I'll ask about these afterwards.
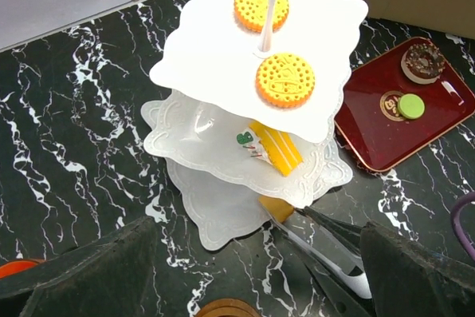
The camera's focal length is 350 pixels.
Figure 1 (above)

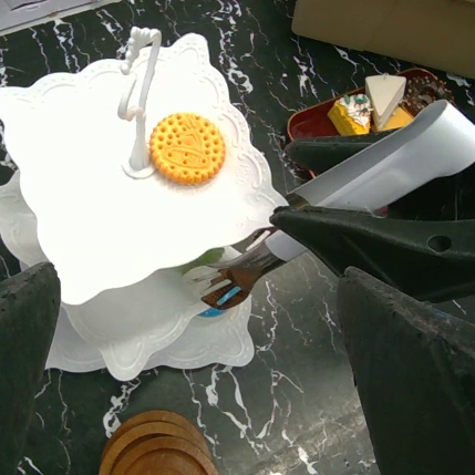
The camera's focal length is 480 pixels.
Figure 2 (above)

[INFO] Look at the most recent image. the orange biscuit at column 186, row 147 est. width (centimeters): 5
